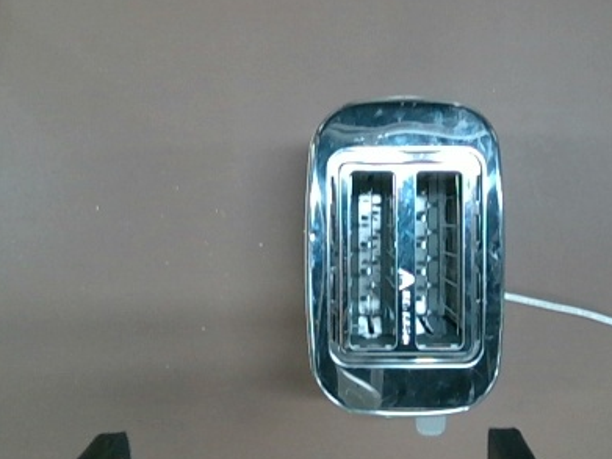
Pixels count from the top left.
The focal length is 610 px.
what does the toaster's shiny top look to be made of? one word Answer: Metal
What is the distance between the camera and the toaster at <406, 257>? Answer: It's about 47.0 centimetres away.
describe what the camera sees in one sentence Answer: A shiny two-slot toaster seen from above on a plain brownish-grey surface, with a white cord running off to the right and dark gripper tips at the bottom edge.
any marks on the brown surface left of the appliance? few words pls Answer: a few tiny pale specks
